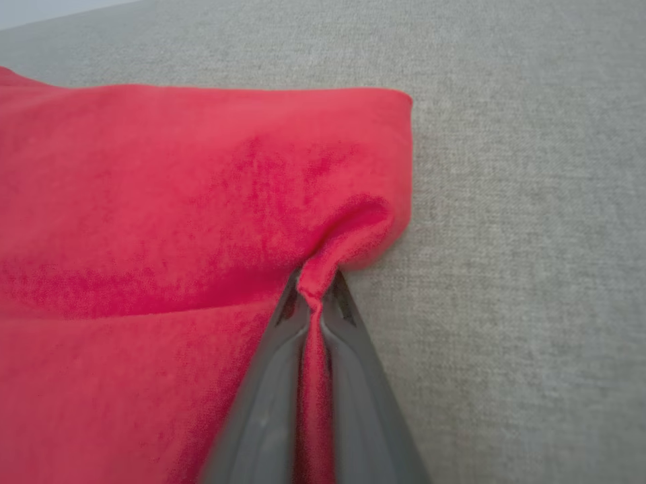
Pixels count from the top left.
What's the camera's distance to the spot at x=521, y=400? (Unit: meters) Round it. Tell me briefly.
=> The spot at x=521, y=400 has a depth from the camera of 0.08m.
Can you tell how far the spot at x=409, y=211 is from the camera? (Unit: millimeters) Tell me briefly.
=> In this image, the depth of the spot at x=409, y=211 is roughly 103mm.
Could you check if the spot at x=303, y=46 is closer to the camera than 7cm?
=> no
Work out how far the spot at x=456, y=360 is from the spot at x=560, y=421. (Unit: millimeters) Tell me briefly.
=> Measured point to point, the spot at x=456, y=360 and the spot at x=560, y=421 are 27mm apart.
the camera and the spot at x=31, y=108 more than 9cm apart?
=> yes
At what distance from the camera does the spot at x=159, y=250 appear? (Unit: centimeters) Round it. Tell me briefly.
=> From the lens, the spot at x=159, y=250 is about 10cm away.
